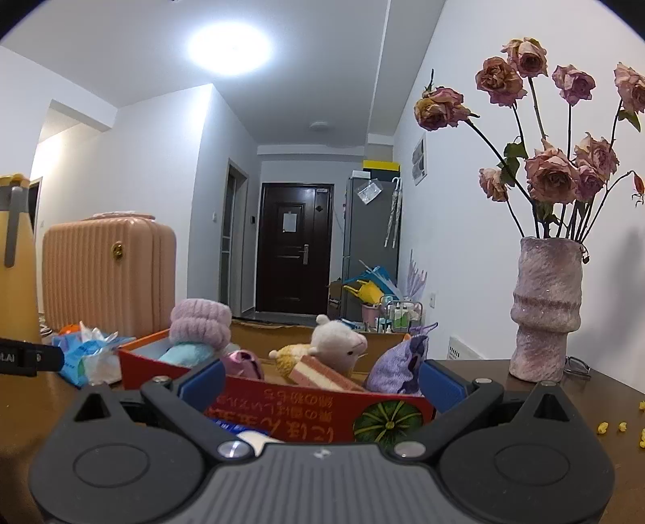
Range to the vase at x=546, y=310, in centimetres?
37.5 cm.
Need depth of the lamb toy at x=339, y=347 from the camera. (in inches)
12.9 in.
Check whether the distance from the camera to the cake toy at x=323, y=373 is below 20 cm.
No.
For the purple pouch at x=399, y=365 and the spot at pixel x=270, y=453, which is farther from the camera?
The purple pouch at x=399, y=365.
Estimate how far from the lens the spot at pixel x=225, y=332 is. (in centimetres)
32.4 cm.
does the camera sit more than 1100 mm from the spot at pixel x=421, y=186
Yes.
